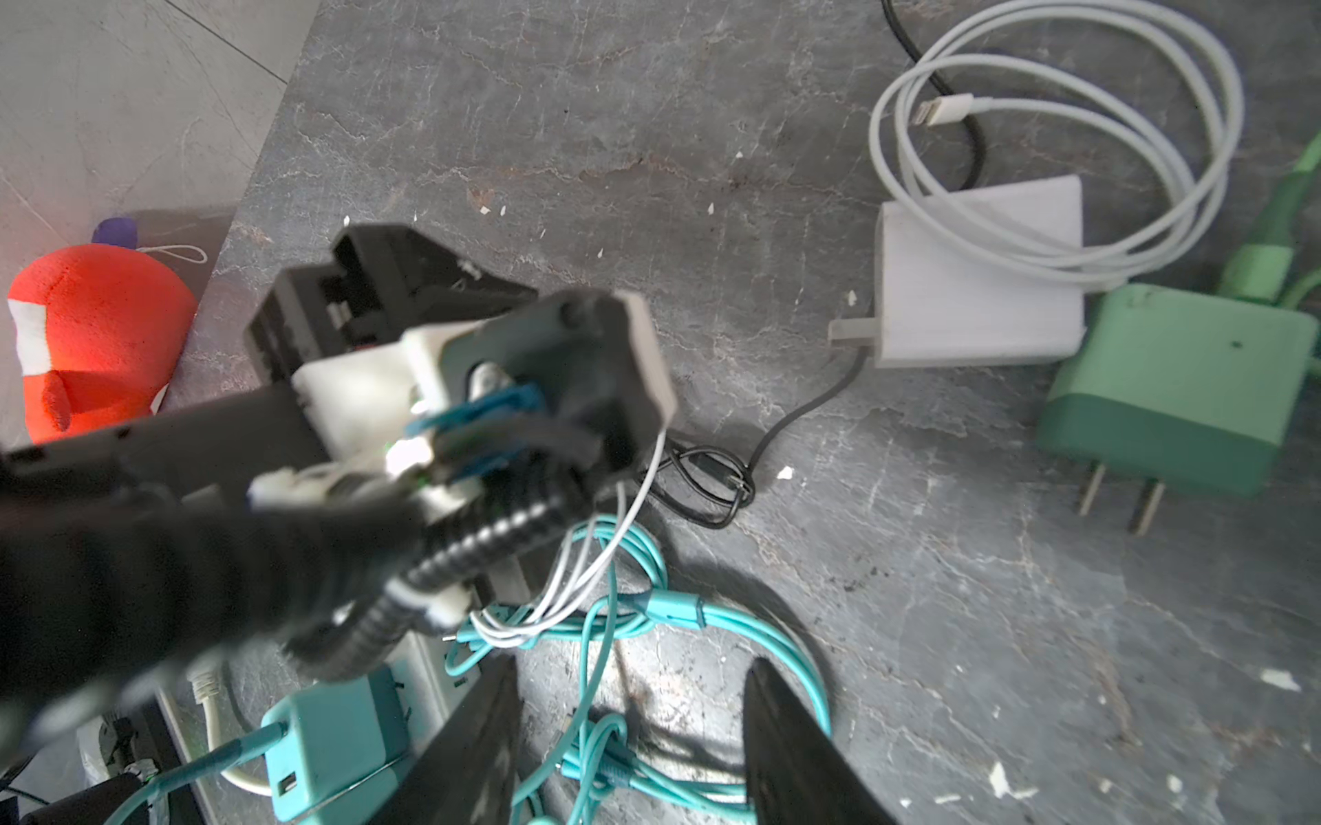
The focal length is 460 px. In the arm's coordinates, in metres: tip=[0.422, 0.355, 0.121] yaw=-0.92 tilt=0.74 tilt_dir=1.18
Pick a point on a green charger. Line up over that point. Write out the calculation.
Green charger: at (1172, 392)
Where the gripper would land: (737, 580)
Error right in the picture ≈ 0.123 m
Error up in the picture ≈ 0.057 m
Picture right, in the arm's axes = (cos(yaw), sin(yaw)) = (cos(-0.92), sin(-0.92)) = (0.606, -0.796)
Picture up, in the arm's axes = (-sin(yaw), cos(yaw)) = (0.796, 0.606)
Move = error right × picture right + error up × picture up = 0.123 × (0.606, -0.796) + 0.057 × (0.796, 0.606) = (0.120, -0.063) m
Goal = tip + move = (0.422, 0.355) + (0.120, -0.063) = (0.542, 0.292) m
Distance to move = √(0.120² + (-0.063)²) = 0.136 m
Lined up before the move (within 0.02 m)? 0.136 ≥ 0.02, so no
